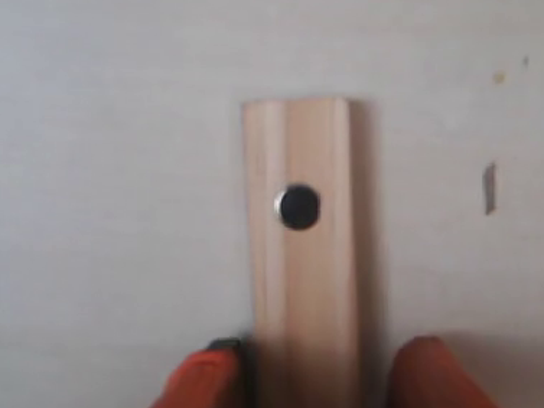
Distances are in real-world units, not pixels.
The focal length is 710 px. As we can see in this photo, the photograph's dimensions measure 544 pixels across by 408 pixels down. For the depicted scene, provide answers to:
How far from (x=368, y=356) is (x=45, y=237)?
5.8 centimetres

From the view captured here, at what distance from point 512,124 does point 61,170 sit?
75mm

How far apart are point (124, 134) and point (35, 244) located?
0.078ft

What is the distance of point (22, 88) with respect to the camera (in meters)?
0.118

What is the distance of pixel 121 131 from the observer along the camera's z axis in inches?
4.63

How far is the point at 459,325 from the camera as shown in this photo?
0.120 meters

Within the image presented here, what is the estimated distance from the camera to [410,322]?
0.393 feet

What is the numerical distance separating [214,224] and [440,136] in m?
0.040

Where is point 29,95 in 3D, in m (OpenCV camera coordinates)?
(-0.039, -0.017, 0.118)

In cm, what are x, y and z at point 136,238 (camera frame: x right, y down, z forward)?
(-2.2, 0.6, 12.0)

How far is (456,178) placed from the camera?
0.117 m

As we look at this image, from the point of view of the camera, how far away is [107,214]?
0.393ft

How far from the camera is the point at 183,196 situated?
0.119 meters

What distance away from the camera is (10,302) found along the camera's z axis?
12.2 cm

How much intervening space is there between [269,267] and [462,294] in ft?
0.113

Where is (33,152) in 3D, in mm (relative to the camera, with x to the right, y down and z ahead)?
(-38, -8, 119)

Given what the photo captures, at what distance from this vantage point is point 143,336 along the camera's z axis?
0.401 ft
